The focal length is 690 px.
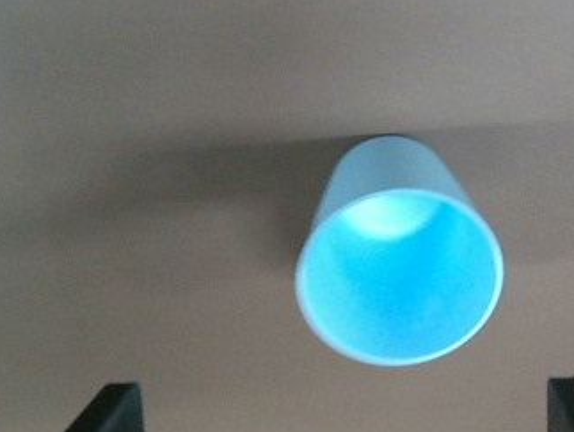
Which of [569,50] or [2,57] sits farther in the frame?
[2,57]

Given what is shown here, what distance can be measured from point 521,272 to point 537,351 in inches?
1.99

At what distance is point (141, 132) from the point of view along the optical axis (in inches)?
12.76

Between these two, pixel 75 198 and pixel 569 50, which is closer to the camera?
pixel 569 50

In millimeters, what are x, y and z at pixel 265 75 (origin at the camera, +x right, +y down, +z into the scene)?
(-9, -63, 308)

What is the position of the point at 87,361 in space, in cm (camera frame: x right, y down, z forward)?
(-10.1, 7.4, 38.6)

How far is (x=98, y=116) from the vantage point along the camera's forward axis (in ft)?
1.055

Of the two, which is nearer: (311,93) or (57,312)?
(311,93)

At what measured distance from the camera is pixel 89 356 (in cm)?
38.4

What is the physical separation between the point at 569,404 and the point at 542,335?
24.4 cm

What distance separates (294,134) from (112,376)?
16.7 centimetres

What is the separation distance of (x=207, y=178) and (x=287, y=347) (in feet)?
0.335

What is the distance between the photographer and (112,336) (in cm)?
37.7

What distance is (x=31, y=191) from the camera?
34.2cm

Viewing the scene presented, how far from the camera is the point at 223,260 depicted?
0.352m

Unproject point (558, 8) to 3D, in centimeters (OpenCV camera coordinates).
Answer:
(11.9, -9.1, 28.0)

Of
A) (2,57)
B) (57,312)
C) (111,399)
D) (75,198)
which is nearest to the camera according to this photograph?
(111,399)

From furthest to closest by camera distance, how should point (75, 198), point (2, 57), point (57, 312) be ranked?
point (57, 312) → point (75, 198) → point (2, 57)

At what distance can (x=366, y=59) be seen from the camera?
0.300m

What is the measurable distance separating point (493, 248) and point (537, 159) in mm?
82

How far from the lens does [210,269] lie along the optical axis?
0.355 metres

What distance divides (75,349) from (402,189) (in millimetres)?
214

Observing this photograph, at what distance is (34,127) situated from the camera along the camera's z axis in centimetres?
32.7
